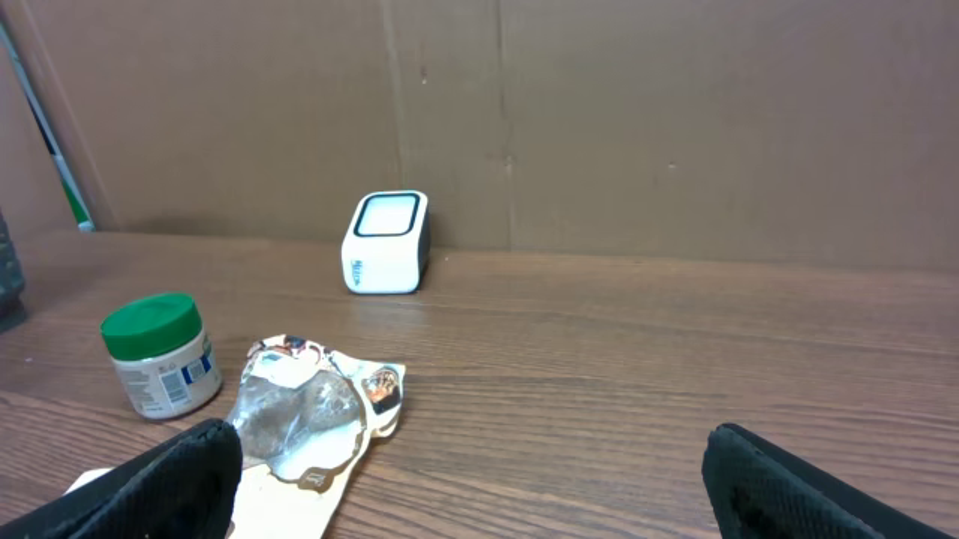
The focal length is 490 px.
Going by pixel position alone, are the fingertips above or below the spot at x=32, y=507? above
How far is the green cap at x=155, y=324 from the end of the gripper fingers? 37 centimetres
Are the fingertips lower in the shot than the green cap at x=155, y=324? yes
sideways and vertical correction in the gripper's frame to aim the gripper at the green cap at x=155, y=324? 25 centimetres to the left, 12 centimetres down
